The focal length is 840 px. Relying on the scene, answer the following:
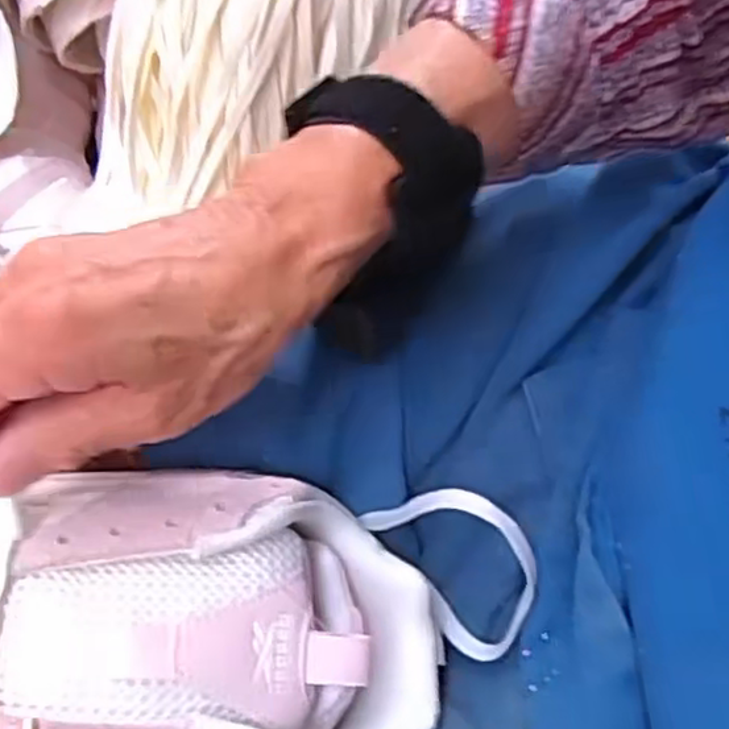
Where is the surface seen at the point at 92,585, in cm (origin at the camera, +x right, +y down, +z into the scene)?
(-8.4, 6.8, 25.0)

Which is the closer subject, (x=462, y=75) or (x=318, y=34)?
(x=462, y=75)

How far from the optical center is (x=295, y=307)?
23.5cm

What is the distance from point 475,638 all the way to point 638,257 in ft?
0.529

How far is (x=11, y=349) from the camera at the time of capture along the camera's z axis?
211mm

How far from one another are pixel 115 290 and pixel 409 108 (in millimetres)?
99

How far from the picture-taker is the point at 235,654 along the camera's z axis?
0.258m

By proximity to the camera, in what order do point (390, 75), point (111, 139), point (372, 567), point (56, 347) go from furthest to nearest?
point (111, 139) → point (372, 567) → point (390, 75) → point (56, 347)

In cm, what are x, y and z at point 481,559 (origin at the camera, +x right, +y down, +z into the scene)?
(4.5, 7.7, 34.2)

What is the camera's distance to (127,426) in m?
0.233

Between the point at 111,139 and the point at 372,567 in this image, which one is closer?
the point at 372,567

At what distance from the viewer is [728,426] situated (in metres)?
0.274

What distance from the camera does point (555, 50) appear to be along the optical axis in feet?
0.841

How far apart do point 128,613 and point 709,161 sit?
0.926 ft

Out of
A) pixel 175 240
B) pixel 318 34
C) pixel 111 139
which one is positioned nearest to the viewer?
pixel 175 240

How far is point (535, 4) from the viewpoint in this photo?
25.5 cm

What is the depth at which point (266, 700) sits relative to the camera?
10.22 inches

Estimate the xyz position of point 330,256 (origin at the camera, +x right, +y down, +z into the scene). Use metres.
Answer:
(-0.011, -0.031, 0.238)

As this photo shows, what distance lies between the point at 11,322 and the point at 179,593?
101 mm

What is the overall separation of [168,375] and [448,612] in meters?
0.173

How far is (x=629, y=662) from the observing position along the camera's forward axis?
27.3cm

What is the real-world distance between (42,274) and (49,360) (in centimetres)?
2.4

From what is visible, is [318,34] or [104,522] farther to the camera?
[318,34]
